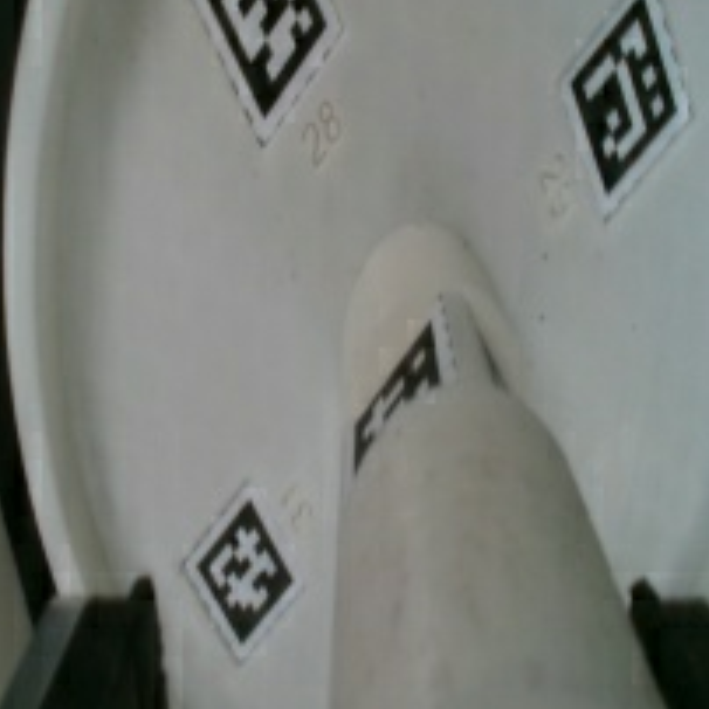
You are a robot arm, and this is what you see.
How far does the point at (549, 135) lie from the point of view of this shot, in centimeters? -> 13.8
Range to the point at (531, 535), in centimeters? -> 7.1
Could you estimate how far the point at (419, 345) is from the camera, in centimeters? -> 9.7
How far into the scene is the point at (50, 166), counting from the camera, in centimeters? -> 13.1
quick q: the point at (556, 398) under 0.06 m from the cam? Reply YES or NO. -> NO
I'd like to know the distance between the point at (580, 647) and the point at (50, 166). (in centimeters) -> 12.7
